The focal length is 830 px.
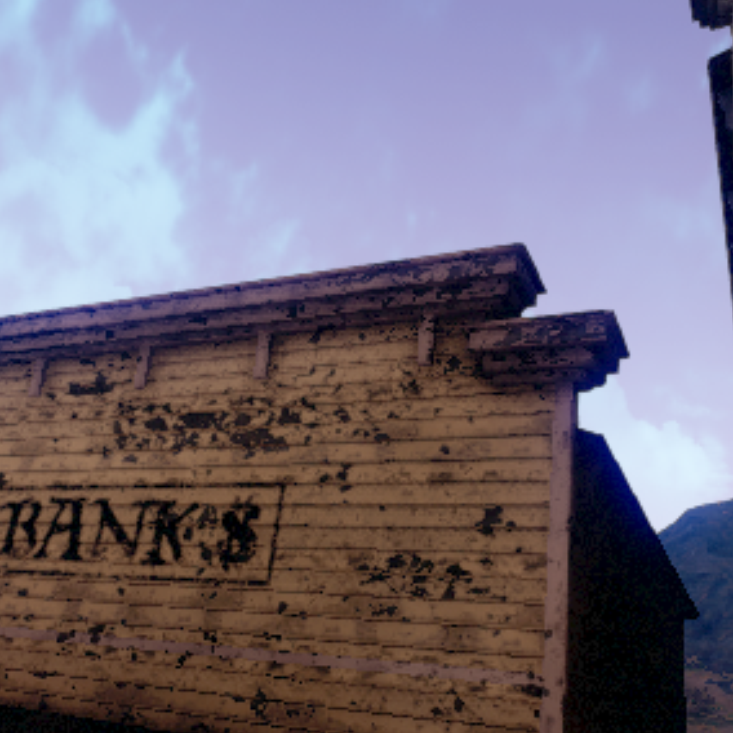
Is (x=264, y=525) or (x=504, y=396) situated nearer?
(x=504, y=396)

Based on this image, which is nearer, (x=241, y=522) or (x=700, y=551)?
(x=241, y=522)

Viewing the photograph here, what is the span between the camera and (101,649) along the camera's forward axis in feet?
27.6

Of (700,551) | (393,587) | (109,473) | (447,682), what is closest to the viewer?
(447,682)

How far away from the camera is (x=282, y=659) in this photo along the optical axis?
7.50 metres

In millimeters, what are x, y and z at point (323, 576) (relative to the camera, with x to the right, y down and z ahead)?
(-406, 2012, 7701)

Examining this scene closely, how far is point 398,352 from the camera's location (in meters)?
8.38

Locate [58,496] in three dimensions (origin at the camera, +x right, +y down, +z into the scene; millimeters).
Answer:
(-3623, 1552, 9580)

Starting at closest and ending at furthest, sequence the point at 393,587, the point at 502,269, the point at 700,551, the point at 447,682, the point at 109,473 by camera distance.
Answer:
the point at 447,682 → the point at 393,587 → the point at 502,269 → the point at 109,473 → the point at 700,551

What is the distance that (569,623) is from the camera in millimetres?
6663

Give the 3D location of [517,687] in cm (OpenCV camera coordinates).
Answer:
(123, 262, 654)

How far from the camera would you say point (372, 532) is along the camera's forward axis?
7674mm

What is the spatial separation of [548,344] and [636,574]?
3.96 metres

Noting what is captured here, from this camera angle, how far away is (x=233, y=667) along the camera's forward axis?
7685 mm

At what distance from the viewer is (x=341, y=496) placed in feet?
26.1

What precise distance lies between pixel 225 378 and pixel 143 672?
3.22 metres

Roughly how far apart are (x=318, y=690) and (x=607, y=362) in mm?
3965

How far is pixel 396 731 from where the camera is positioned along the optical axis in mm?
6793

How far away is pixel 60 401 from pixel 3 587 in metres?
2.31

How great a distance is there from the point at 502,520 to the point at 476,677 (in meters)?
1.36

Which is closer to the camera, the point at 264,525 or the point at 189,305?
the point at 264,525

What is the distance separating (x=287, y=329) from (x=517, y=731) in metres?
4.67

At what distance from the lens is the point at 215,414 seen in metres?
9.08
